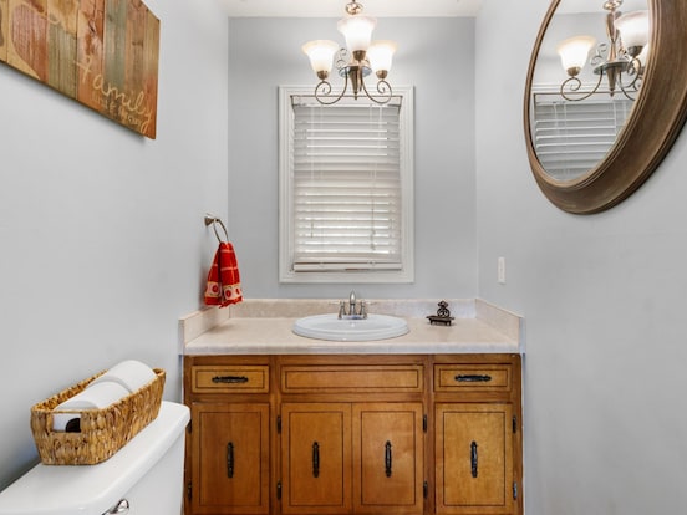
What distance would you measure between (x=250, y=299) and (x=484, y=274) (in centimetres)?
130

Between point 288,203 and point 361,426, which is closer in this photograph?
point 361,426

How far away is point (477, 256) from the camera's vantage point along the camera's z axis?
2.34 metres

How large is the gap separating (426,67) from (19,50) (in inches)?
77.9

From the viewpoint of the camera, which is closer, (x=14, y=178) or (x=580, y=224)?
(x=14, y=178)

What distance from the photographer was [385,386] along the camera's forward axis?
176 cm

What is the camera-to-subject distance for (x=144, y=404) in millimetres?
1014

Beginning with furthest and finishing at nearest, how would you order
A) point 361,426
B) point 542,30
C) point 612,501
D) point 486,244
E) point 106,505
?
point 486,244 > point 361,426 > point 542,30 > point 612,501 > point 106,505

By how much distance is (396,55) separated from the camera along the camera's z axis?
7.73ft

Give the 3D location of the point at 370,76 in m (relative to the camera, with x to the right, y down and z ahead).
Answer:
(0.15, -1.02, 2.34)

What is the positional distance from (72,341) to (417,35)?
2.24 metres

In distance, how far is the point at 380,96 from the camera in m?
2.35

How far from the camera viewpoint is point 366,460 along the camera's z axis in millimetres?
1750

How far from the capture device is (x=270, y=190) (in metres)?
2.38

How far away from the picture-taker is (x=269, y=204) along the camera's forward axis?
2381mm

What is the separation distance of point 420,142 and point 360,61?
0.58 m

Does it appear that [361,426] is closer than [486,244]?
Yes

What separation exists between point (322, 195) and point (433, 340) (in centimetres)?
104

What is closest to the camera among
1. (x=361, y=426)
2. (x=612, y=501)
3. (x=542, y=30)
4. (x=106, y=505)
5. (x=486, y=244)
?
(x=106, y=505)

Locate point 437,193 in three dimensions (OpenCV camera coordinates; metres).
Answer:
(0.53, -0.36, 2.36)

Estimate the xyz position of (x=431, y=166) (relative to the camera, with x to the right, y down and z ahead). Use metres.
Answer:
(0.50, -0.52, 2.36)

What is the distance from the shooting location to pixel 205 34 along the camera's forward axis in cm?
203

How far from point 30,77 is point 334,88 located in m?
1.67
